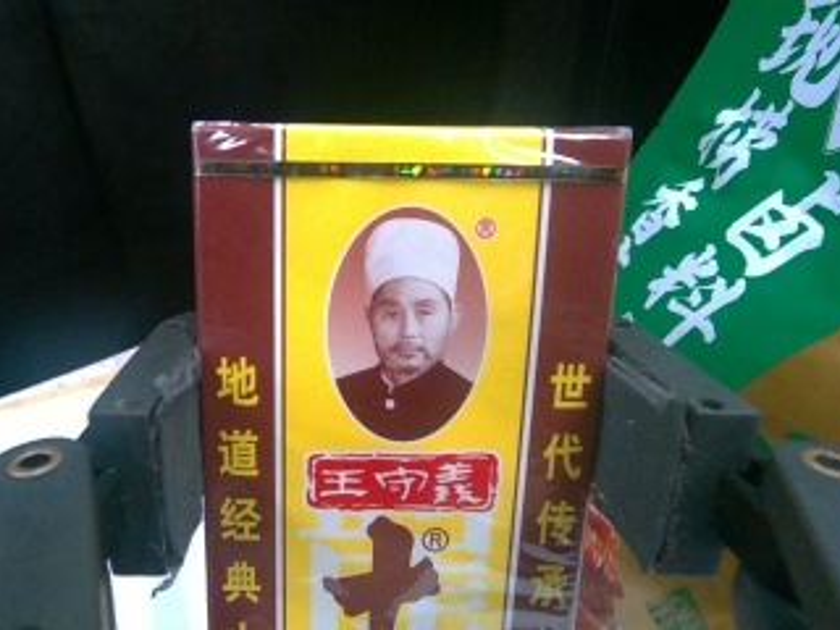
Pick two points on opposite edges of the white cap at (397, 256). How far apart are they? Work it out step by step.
True size ≈ 1.3 cm
Opposite edges: (365, 254), (457, 260)
Size in pixels = √((457 - 365)² + (260 - 254)²) = 92 px
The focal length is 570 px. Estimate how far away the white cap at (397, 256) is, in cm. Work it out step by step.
Distance from the camera = focal length × true size / size in pixels = 570 × 1.3 / 92 = 8.1 cm
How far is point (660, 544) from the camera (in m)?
0.07
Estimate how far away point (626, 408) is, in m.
0.08
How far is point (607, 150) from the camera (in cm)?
7.7
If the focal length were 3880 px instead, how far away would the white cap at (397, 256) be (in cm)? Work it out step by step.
Distance from the camera = focal length × true size / size in pixels = 3880 × 1.3 / 92 = 54.8 cm
